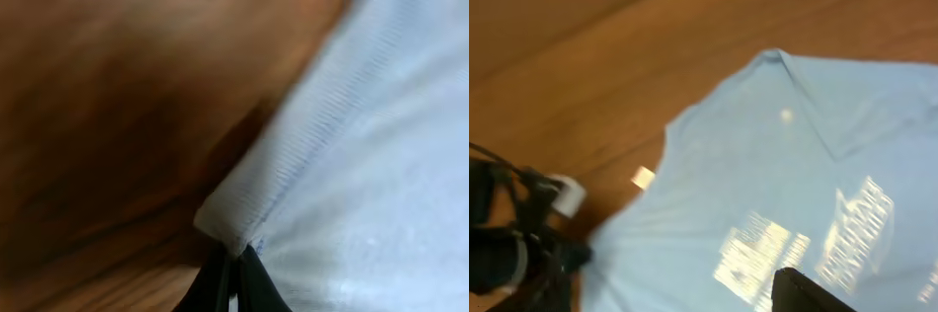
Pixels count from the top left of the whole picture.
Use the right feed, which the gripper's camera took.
(1) how far ahead of the gripper tips is the printed lettering seen at <755, 256> along its axis
Report lengths in m. Digits only.
Solution: 0.227
(2) How far should the hand move laterally to line up with the printed lettering seen at <755, 256> in m?
Solution: right 0.095
